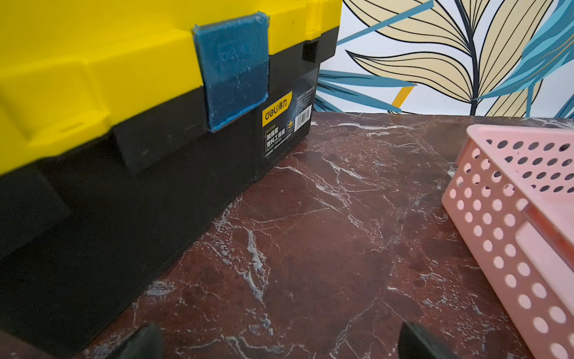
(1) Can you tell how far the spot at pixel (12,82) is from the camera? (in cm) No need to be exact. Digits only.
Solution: 8
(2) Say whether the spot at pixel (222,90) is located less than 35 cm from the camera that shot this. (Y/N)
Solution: Y
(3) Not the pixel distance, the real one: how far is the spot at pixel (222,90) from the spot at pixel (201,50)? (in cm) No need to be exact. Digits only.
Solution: 3
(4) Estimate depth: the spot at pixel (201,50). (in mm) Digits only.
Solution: 137
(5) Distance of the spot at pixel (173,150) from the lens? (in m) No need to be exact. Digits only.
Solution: 0.14
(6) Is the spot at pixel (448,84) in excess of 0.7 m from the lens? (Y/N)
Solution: N
